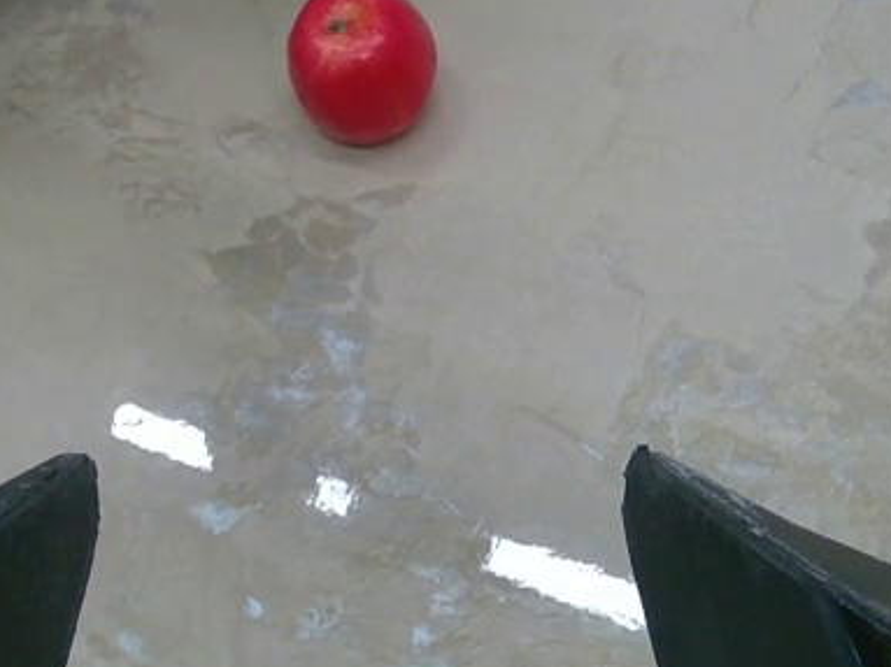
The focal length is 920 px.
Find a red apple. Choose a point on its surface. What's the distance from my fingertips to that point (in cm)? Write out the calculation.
Where the fingertips would meet: pixel (356, 473), depth: about 14.9 cm
Red apple: pixel (364, 56), depth: about 44.2 cm
Ahead = object depth - fingertip depth = 44.2 - 14.9 = 29.3 cm
Right of the fingertips: about 0.1 cm
Down from the fingertips: about -16.6 cm
Total distance = sqrt(ahead^2 + right^2 + down^2) = sqrt(29.3^2 + 0.1^2 + (-16.6)^2) = 33.7 cm
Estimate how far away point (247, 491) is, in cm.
43.6
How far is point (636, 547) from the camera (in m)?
0.144
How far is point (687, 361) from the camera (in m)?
0.423
